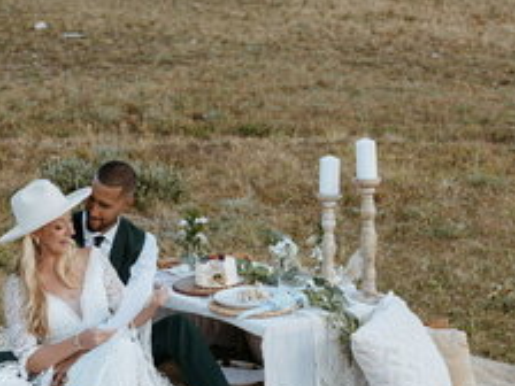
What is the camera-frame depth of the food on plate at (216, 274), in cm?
709.4
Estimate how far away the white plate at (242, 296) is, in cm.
687.5
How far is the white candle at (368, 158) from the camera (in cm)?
703.5
